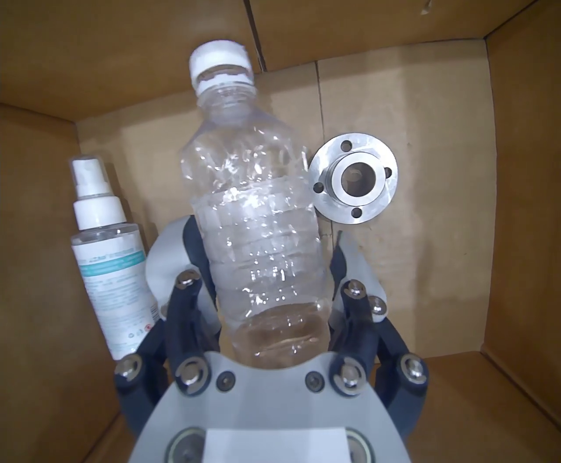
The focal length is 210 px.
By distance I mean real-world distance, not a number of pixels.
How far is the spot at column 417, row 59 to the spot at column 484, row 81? About 2.1 in.
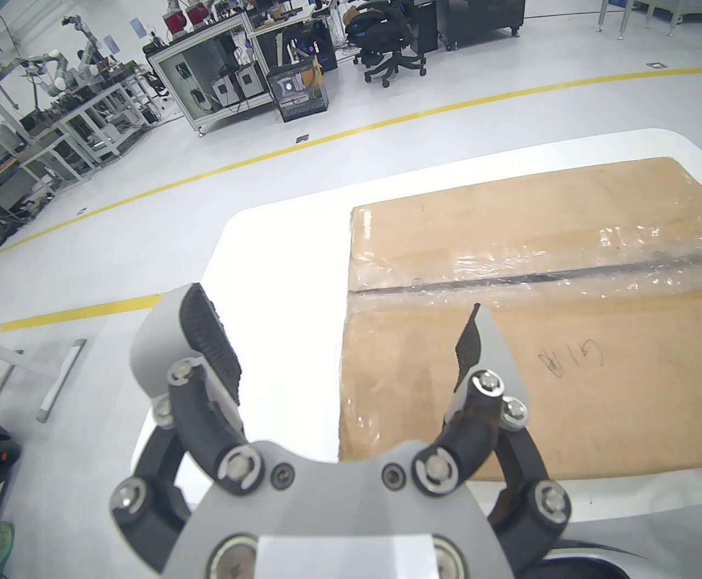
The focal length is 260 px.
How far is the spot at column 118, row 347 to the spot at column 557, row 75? About 143.6 in.
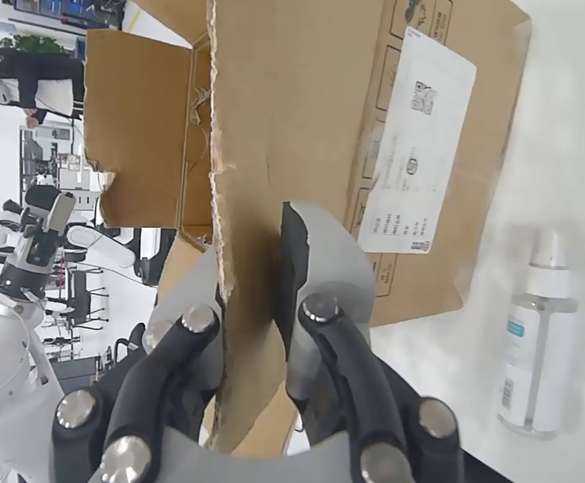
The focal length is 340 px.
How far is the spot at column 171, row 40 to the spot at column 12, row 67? About 53.8 in.
